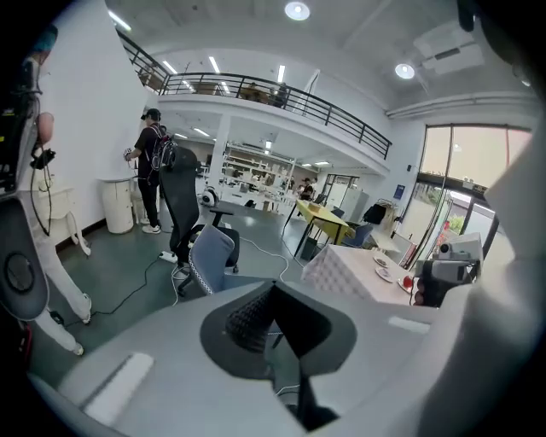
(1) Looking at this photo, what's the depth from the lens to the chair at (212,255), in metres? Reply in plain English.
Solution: I'd say 0.53 m.
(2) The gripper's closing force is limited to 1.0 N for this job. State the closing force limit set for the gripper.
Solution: The gripper's closing force is limited to 1.0 N.
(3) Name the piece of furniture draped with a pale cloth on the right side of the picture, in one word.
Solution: Table
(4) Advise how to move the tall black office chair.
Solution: Push it gently by the backrest.
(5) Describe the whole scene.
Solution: This is a wide fisheye view of a bright, high-ceilinged workspace with white walls and a railed upper level. Chairs and tables stand on a dark floor, with shelves at the back and large windows on the right. A person in dark clothes wearing a backpack stands near the left wall.
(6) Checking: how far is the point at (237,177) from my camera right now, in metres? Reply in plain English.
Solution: Close to 3.64 m.
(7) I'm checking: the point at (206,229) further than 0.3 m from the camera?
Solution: Yes
